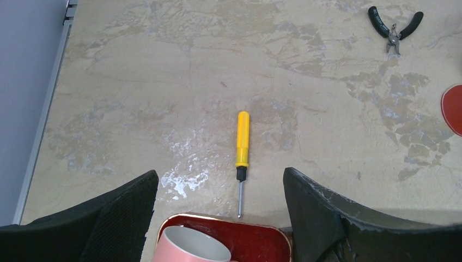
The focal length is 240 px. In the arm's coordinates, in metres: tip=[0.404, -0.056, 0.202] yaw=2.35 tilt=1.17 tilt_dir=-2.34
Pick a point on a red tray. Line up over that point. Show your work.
Red tray: at (257, 243)
Going straight down, the gripper lands at: (236, 196)
Error right in the image ≈ 0.028 m
Error up in the image ≈ -0.059 m
Image right, in the arm's axes = (cos(yaw), sin(yaw)) = (cos(2.35), sin(2.35)) = (-0.703, 0.711)
Image up, in the arm's axes = (-sin(yaw), cos(yaw)) = (-0.711, -0.703)
Move = error right · image right + error up · image up = 0.028 · (-0.703, 0.711) + (-0.059) · (-0.711, -0.703) = (0.022, 0.061) m
Target = tip + move = (0.404, -0.056) + (0.022, 0.061) = (0.426, 0.005) m
Distance to move = √(0.022² + 0.061²) = 0.065 m
Lined up before the move (within 0.02 m)? 0.065 ≥ 0.02, so no
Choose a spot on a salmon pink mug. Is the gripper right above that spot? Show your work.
Salmon pink mug: at (185, 245)
Going straight down, the gripper lands at: (236, 196)
Error right in the image ≈ -0.051 m
Error up in the image ≈ -0.056 m
Image right, in the arm's axes = (cos(yaw), sin(yaw)) = (cos(2.35), sin(2.35)) = (-0.703, 0.711)
Image up, in the arm's axes = (-sin(yaw), cos(yaw)) = (-0.711, -0.703)
Move = error right · image right + error up · image up = -0.051 · (-0.703, 0.711) + (-0.056) · (-0.711, -0.703) = (0.076, 0.003) m
Target = tip + move = (0.404, -0.056) + (0.076, 0.003) = (0.480, -0.053) m
Distance to move = √(0.076² + 0.003²) = 0.076 m
Lined up (within 0.02 m)? 0.076 ≥ 0.02, so no
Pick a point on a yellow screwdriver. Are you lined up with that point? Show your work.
Yellow screwdriver: at (244, 117)
Going straight down, the gripper lands at: (236, 196)
Error right in the image ≈ 0.015 m
Error up in the image ≈ 0.109 m
Image right, in the arm's axes = (cos(yaw), sin(yaw)) = (cos(2.35), sin(2.35)) = (-0.703, 0.711)
Image up, in the arm's axes = (-sin(yaw), cos(yaw)) = (-0.711, -0.703)
Move = error right · image right + error up · image up = 0.015 · (-0.703, 0.711) + 0.109 · (-0.711, -0.703) = (-0.088, -0.066) m
Target = tip + move = (0.404, -0.056) + (-0.088, -0.066) = (0.316, -0.122) m
Distance to move = √((-0.088)² + (-0.066)²) = 0.110 m
Lined up (within 0.02 m)? 0.110 ≥ 0.02, so no
